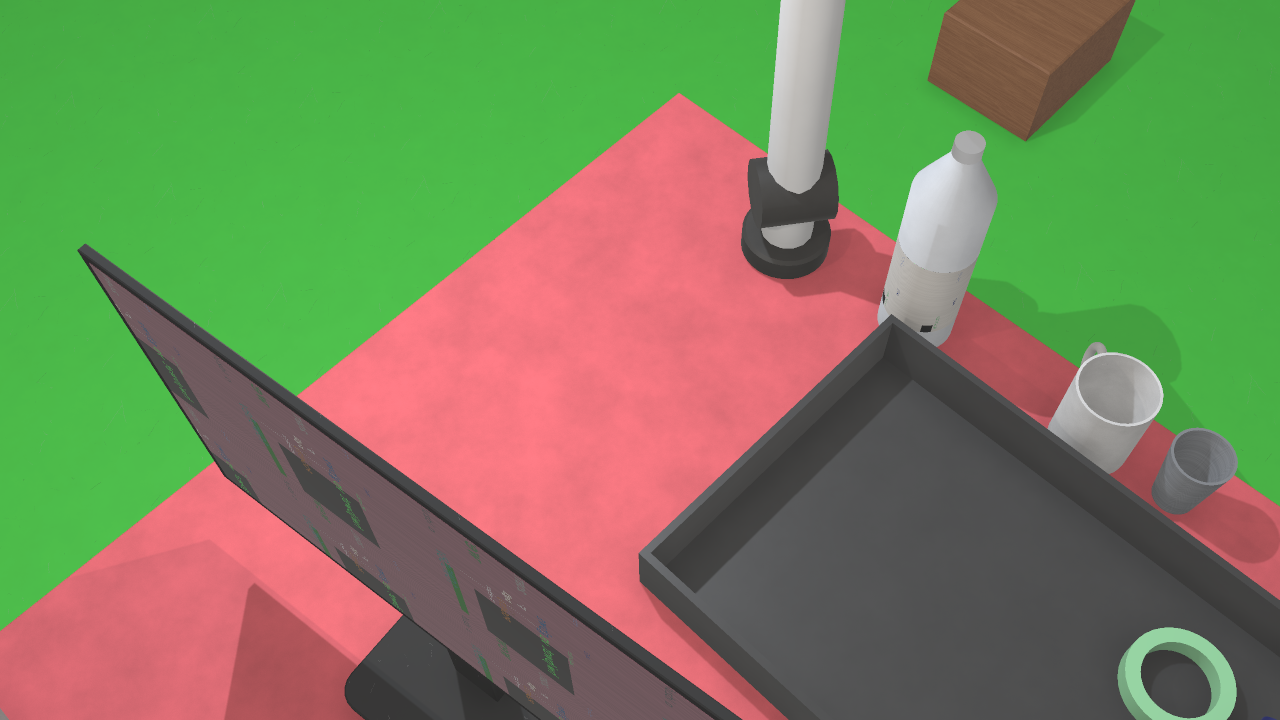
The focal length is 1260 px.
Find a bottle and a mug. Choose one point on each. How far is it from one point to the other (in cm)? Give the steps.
Bottle: pixel (940, 240), depth: about 129.3 cm
Mug: pixel (1114, 400), depth: about 139.3 cm
Offset in the image plane: about 27.2 cm
Depth offset = 139.3 - 129.3 = 10.0 cm
Distance = sqrt(offset in the image plane^2 + depth offset^2) = sqrt(27.2^2 + 10.0^2) = 29.0 cm
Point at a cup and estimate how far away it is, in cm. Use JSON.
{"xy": [1199, 463], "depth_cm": 134.2}
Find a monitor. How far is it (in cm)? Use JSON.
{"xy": [403, 553], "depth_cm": 97.2}
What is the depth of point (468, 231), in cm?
264.7
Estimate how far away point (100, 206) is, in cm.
269.5
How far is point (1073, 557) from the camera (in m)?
1.329
